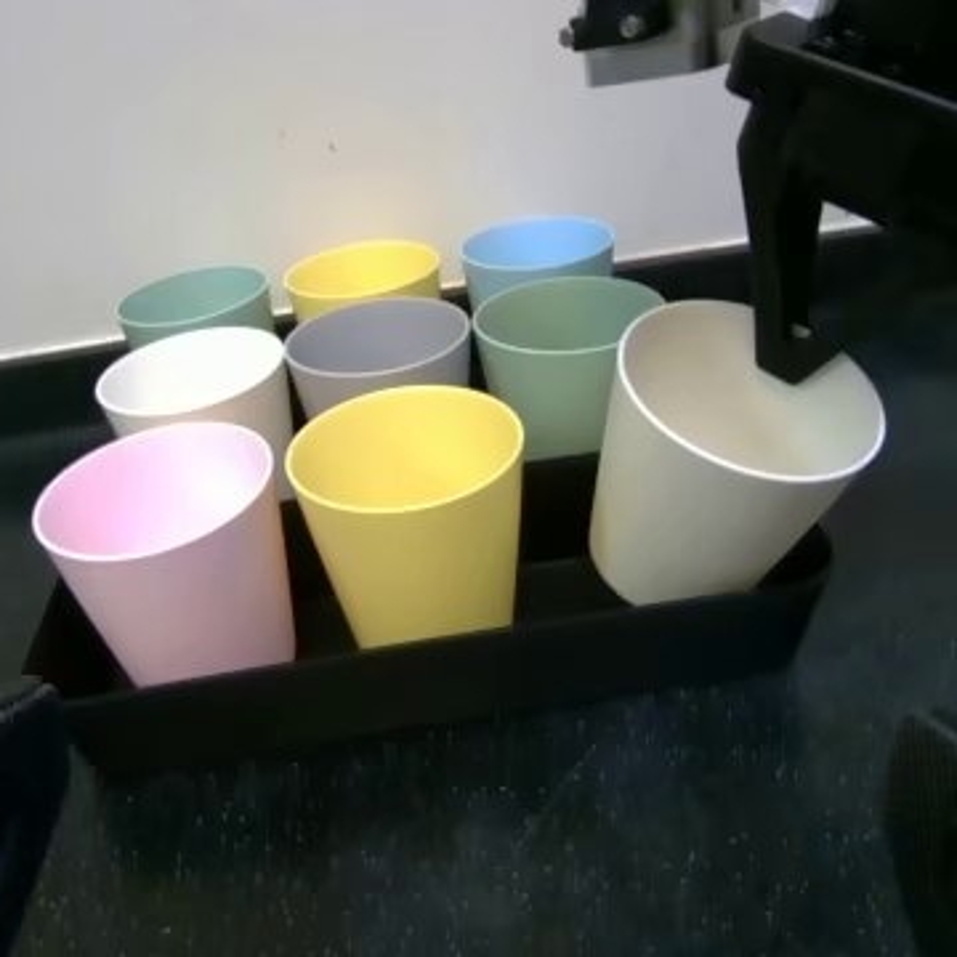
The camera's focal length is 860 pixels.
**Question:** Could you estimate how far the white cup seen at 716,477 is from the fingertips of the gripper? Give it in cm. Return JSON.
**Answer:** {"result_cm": 16.2}

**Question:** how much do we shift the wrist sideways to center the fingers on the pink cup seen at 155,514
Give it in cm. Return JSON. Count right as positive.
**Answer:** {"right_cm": -10.7}

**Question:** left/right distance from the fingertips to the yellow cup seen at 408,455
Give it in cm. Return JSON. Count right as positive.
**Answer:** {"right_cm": -2.0}

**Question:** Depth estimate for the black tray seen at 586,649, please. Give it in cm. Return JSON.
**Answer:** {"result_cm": 27.3}

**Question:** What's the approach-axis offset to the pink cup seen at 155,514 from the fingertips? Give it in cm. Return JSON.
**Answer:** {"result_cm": 18.4}

